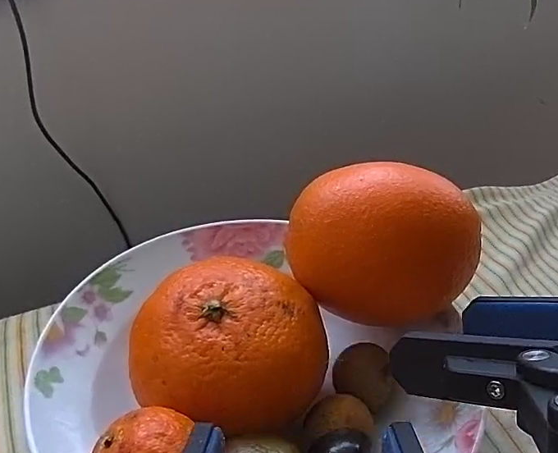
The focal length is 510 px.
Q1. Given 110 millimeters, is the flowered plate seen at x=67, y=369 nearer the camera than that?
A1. no

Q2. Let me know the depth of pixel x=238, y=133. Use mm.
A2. 422 millimeters

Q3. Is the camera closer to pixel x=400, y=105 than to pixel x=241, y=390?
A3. no

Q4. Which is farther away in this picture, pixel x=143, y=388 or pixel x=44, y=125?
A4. pixel x=44, y=125

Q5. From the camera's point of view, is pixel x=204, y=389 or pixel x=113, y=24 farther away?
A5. pixel x=113, y=24

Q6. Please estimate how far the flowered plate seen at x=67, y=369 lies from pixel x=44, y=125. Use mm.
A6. 227 millimeters

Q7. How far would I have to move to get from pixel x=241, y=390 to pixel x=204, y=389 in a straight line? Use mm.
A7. 12 millimeters

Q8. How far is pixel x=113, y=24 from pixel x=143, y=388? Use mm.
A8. 276 millimeters

